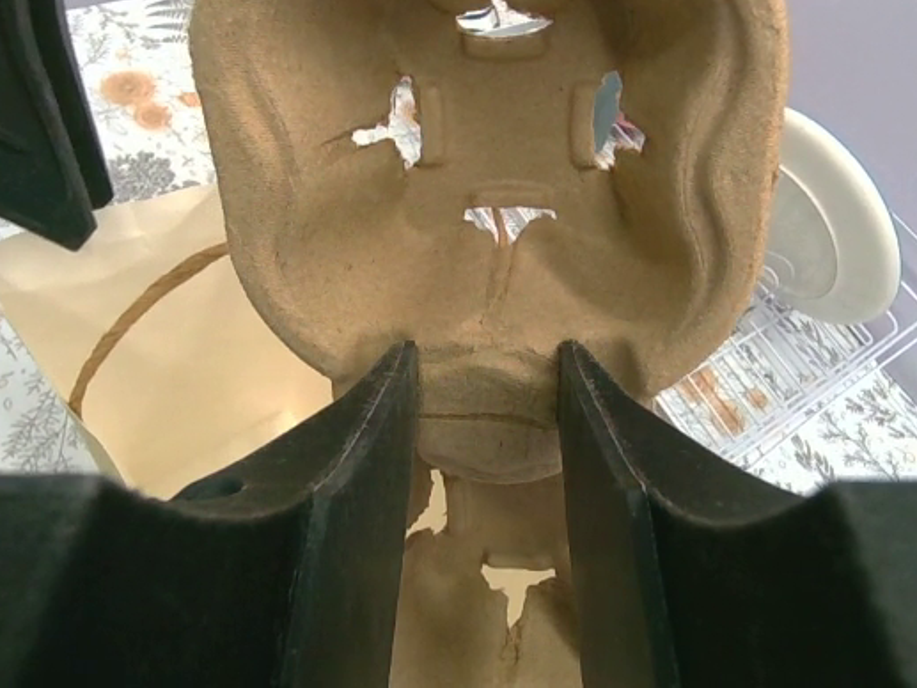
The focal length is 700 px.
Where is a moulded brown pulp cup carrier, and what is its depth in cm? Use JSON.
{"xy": [486, 70], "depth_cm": 15.8}
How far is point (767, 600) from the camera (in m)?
0.043
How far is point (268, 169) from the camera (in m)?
0.133
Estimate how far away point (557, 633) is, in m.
0.199
